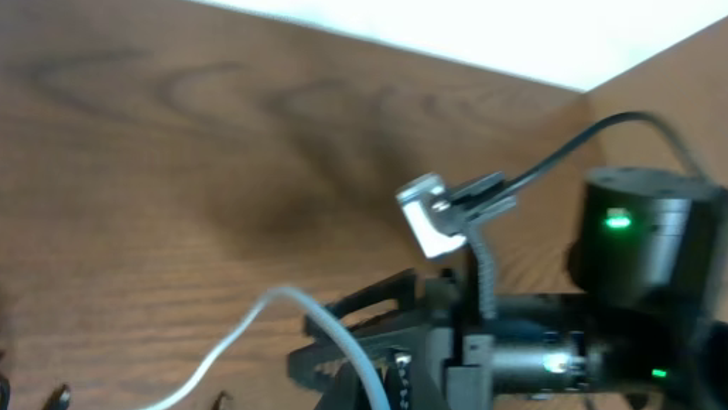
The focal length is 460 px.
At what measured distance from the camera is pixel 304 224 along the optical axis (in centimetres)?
45.2

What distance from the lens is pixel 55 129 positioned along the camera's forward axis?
355mm

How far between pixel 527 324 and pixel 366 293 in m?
0.100

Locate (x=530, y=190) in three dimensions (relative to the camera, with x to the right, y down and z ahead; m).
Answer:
(0.256, -0.022, 0.695)

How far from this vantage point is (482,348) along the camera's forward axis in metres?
0.212

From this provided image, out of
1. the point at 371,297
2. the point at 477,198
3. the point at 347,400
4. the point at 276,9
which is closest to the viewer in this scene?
the point at 347,400

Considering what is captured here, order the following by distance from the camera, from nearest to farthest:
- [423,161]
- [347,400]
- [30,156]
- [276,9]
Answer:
[347,400], [30,156], [276,9], [423,161]

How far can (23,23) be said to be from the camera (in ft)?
1.199

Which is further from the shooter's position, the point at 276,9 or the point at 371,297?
the point at 276,9

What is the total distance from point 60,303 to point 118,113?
0.510 feet

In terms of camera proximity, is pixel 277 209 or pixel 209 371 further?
pixel 277 209

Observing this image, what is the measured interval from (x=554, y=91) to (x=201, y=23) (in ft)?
2.086

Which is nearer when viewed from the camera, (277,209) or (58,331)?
(58,331)

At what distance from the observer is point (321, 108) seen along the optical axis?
1.672 feet

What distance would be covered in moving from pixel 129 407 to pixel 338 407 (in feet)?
1.055

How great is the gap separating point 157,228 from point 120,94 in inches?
4.61

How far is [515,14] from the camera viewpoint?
23.61 inches

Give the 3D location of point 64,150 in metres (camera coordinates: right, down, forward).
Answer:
(-0.225, -0.040, 0.354)

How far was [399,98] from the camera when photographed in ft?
1.925

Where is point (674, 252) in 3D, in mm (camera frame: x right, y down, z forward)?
(144, 22, 205)

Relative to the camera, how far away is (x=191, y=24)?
449 mm

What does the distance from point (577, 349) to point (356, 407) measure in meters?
0.199

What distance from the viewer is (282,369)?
0.395 metres
